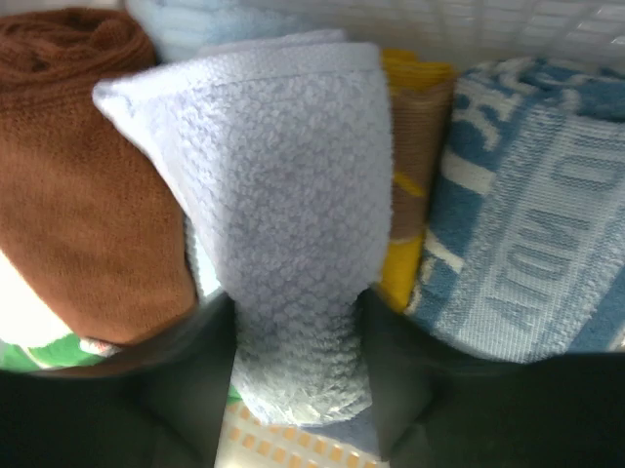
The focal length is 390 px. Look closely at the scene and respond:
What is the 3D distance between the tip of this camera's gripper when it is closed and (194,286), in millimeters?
68

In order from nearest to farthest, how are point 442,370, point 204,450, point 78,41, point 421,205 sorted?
point 442,370, point 204,450, point 78,41, point 421,205

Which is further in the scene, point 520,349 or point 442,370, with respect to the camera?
point 520,349

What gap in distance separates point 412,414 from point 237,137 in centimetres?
7.4

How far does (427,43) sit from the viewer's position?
0.396 feet

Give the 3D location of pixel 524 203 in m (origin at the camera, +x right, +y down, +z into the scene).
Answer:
(0.068, -0.011, 0.123)

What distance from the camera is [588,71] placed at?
0.354ft

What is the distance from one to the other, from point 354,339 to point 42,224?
0.381 ft

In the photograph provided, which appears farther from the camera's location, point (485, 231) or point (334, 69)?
point (485, 231)

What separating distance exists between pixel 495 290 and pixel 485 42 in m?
0.085

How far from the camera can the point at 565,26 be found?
0.101 meters

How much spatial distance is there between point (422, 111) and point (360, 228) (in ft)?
0.149

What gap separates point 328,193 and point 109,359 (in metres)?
0.065

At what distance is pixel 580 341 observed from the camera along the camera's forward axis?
0.452ft

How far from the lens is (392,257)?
155mm

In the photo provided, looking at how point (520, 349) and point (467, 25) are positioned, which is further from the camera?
point (520, 349)

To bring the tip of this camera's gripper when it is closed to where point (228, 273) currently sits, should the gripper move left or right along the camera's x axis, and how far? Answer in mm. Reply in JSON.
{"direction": "left", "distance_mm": 20}

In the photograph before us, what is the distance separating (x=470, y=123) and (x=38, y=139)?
130mm

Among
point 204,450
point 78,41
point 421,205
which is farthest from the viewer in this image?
point 421,205

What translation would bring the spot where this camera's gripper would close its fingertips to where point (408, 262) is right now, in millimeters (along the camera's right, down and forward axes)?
(44, -9, 9)

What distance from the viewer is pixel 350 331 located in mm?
127

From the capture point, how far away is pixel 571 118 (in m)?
0.106

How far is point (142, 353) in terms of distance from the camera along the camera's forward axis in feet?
0.256

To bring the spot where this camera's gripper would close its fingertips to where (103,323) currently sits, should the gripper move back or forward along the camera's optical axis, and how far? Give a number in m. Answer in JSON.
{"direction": "forward", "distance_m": 0.024}

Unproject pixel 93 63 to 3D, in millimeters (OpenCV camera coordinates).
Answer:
(-67, -53, 116)

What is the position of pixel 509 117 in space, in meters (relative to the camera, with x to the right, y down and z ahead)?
(0.057, -0.035, 0.113)

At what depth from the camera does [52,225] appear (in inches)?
5.38
